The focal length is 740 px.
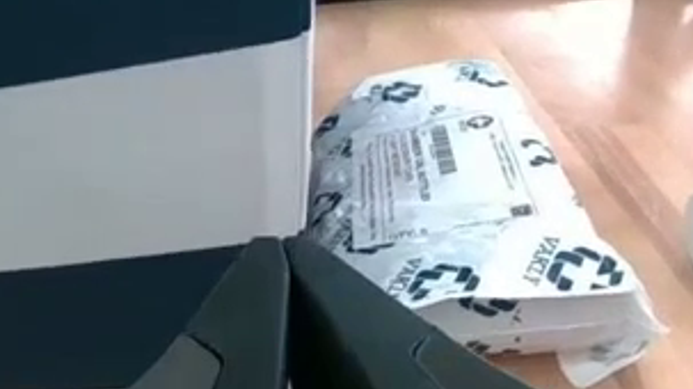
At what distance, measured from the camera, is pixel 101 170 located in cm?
19.7

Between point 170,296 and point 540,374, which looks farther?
point 540,374

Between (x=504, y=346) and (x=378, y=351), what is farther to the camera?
(x=504, y=346)

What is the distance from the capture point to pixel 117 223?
8.24 inches

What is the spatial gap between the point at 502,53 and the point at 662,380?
320mm

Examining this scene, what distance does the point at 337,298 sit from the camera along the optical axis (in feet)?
0.280

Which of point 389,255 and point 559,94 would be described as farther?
point 559,94

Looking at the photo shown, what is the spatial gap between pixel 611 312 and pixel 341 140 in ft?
0.519

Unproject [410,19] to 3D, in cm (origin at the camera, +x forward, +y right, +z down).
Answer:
(64.0, 5.2, -14.9)

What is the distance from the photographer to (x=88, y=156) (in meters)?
0.194

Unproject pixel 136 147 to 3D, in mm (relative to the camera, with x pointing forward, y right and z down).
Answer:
(195, -57, -13)

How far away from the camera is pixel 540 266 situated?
281mm

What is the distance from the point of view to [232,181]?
207mm

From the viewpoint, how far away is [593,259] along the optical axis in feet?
0.925

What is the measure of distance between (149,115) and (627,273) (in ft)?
0.577

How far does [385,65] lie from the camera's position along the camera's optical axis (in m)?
0.559

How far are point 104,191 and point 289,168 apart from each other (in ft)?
0.173

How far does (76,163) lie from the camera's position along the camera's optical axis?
19.5cm

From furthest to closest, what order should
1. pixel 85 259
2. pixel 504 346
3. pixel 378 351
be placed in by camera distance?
1. pixel 504 346
2. pixel 85 259
3. pixel 378 351

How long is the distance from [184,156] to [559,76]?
15.14 inches

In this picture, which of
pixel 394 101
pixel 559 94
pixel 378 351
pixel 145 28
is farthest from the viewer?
pixel 559 94

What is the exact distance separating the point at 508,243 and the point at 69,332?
6.35 inches

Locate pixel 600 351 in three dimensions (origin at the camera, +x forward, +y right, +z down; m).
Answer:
(0.292, 0.088, 0.055)
